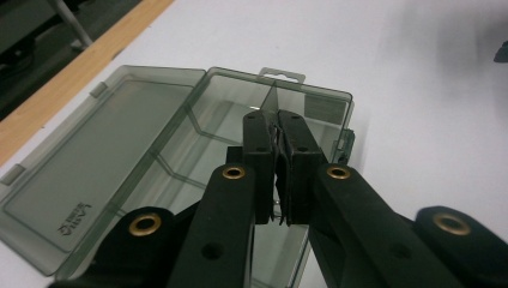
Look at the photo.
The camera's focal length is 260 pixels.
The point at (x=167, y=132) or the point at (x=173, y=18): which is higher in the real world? point at (x=167, y=132)
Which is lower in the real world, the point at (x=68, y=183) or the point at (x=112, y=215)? point at (x=68, y=183)
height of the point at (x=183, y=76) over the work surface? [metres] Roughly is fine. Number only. 0.02
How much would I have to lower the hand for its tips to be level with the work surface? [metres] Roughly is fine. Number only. 0.10
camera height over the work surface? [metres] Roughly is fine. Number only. 0.19
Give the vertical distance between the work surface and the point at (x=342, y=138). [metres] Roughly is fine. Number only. 0.03
